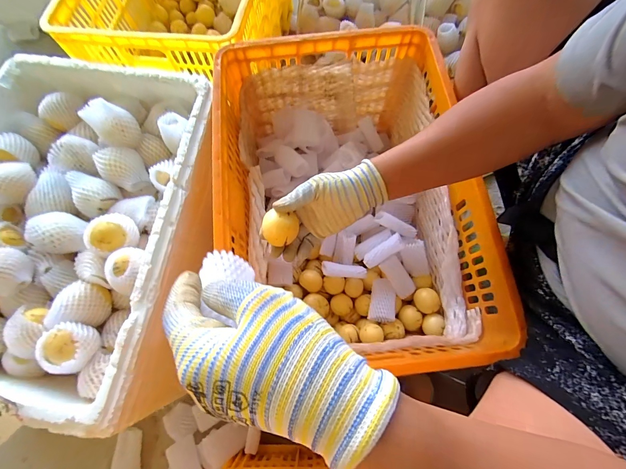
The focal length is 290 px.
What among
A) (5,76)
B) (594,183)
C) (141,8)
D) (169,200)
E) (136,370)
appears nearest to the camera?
(594,183)

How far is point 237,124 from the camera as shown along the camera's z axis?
1.951 feet

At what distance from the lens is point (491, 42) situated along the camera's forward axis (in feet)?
1.474

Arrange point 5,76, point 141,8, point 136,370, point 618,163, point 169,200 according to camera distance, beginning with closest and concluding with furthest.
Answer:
point 618,163 < point 136,370 < point 169,200 < point 5,76 < point 141,8

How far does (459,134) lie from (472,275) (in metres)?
0.262

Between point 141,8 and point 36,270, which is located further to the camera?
point 141,8

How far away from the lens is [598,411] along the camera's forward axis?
0.255m

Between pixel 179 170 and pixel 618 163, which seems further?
pixel 179 170

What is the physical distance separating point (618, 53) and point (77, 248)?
28.29 inches

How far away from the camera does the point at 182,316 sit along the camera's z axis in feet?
0.559

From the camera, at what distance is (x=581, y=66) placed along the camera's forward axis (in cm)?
27.1

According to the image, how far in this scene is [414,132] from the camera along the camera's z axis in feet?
1.951

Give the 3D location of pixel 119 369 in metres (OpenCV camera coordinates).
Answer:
(-0.265, 0.185, 0.402)

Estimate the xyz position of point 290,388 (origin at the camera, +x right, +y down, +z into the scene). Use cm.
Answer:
(-1.0, 7.0, 13.4)

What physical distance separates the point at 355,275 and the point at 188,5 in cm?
98.4

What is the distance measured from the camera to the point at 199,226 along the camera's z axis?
0.519 meters

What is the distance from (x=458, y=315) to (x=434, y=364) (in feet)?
0.519

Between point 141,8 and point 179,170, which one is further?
point 141,8

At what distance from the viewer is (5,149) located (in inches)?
20.82

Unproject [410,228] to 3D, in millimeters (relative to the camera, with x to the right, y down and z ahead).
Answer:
(206, -12, 620)

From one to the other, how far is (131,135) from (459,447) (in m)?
0.653

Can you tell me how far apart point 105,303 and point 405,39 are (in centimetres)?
72.2

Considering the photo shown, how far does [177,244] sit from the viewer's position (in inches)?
19.47
